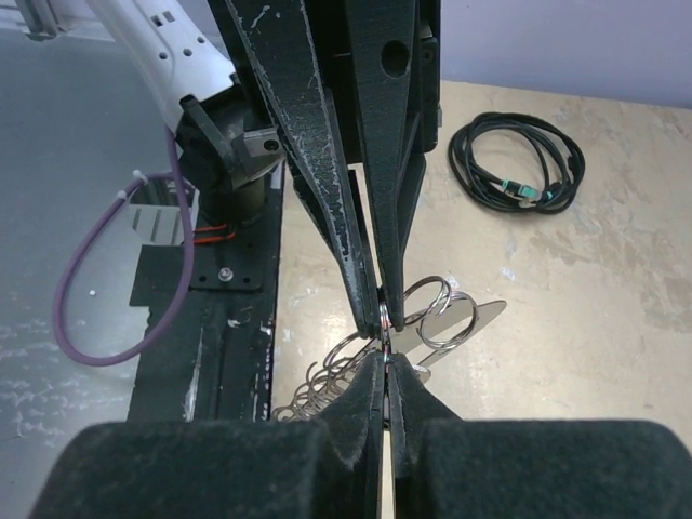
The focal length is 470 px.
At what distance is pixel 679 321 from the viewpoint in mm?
496

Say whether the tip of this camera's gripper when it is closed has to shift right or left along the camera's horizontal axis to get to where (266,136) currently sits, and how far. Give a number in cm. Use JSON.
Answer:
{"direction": "left", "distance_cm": 4.5}

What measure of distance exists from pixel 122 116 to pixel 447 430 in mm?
618

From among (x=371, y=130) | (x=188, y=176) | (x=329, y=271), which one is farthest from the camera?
(x=329, y=271)

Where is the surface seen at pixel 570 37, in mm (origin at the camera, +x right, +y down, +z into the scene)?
(323, -320, 647)

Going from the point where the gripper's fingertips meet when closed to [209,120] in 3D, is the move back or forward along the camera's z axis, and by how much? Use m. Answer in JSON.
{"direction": "forward", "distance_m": 0.231}

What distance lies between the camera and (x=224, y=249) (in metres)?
0.482

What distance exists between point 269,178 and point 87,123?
21.3 cm

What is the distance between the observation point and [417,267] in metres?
0.502

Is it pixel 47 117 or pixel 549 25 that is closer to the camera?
pixel 47 117

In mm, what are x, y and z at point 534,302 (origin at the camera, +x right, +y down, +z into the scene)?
(206, 47, 492)

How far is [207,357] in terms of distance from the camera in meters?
0.428

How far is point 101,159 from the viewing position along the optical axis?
1.739ft

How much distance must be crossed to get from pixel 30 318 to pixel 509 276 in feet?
1.512

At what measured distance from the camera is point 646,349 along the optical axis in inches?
18.63

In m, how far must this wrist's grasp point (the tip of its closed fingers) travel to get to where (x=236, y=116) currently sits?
0.298

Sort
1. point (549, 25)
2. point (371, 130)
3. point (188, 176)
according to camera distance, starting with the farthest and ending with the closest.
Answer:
point (549, 25) > point (188, 176) > point (371, 130)

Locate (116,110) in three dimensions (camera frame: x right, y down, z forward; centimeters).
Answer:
(-26.3, -17.1, 56.9)

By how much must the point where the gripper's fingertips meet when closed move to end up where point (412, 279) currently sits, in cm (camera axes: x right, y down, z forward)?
(5.8, -0.7, 34.6)

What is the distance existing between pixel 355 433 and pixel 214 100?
1.179 feet

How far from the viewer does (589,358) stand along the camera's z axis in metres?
0.462

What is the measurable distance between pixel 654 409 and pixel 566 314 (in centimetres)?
12.6

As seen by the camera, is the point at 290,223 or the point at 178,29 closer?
the point at 178,29

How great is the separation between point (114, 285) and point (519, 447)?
47.8 centimetres

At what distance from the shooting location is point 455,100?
2.156ft

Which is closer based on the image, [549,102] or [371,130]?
[371,130]

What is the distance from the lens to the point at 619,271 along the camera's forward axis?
1.724 feet
